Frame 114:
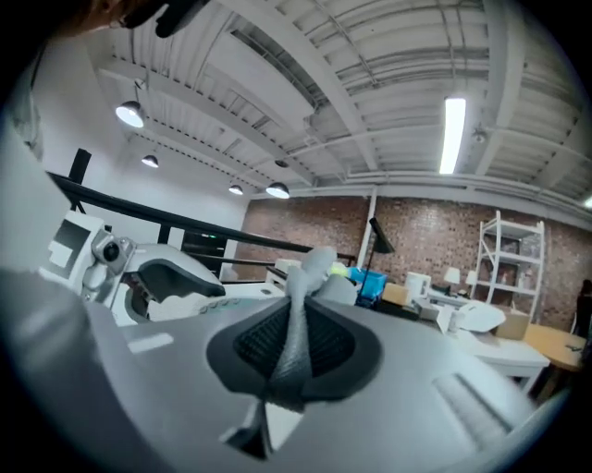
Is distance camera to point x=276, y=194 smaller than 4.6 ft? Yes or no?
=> No
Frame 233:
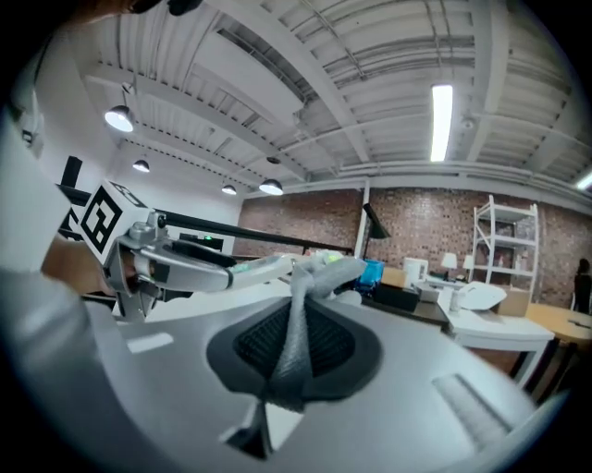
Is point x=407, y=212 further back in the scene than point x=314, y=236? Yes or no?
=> No
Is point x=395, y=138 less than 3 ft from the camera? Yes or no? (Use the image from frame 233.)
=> No
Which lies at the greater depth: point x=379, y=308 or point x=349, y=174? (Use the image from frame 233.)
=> Point x=349, y=174
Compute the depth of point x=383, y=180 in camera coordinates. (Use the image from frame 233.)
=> 9 ft
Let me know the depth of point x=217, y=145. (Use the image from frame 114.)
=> 11 ft
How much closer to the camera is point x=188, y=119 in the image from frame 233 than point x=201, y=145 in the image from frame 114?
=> 4 ft
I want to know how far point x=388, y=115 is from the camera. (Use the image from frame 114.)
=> 5 ft
